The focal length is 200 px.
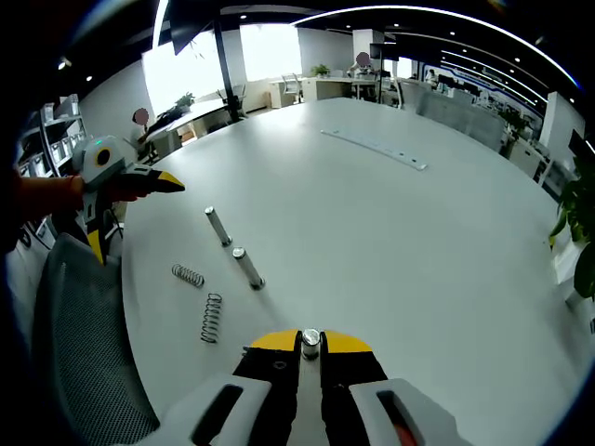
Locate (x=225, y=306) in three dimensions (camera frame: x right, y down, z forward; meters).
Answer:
(-0.087, 0.073, 0.192)

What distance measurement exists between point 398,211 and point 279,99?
451.7 centimetres

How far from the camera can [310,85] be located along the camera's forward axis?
2880 mm

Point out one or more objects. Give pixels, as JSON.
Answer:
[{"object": "mesh office chair", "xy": [83, 353]}]

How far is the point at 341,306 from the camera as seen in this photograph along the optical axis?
18.5cm

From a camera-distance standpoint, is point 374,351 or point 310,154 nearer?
point 374,351

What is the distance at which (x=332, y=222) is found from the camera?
26.1 cm

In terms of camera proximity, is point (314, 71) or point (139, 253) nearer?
point (139, 253)

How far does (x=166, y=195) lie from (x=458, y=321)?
0.561 m

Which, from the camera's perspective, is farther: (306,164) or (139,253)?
(306,164)

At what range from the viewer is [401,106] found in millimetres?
1500

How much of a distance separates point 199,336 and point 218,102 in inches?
46.01

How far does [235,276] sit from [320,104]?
36.54 inches

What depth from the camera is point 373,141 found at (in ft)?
1.453

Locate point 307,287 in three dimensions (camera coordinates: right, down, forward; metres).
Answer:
(0.001, 0.051, 0.201)

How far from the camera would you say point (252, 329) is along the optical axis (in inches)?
6.86

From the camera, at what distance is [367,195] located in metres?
0.295

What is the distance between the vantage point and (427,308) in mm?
170
